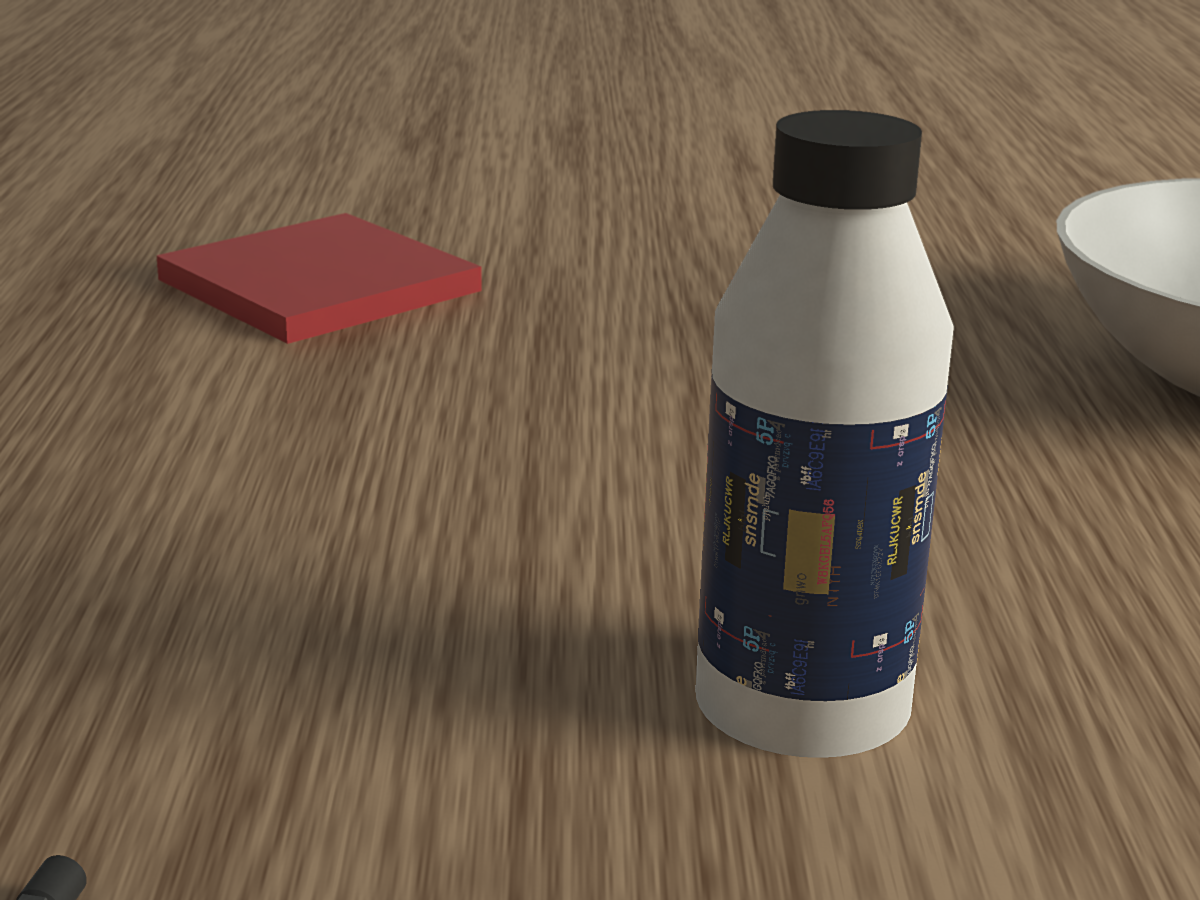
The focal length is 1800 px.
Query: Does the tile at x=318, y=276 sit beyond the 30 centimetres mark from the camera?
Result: yes
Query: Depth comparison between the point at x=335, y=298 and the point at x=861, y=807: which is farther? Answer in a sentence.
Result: The more distant is the point at x=335, y=298.
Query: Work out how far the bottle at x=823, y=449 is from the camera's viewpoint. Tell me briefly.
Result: 37.5 centimetres, roughly.
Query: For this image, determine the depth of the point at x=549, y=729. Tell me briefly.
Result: About 41.5 centimetres.
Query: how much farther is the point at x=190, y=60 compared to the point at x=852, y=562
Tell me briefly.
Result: Something like 64.6 centimetres.
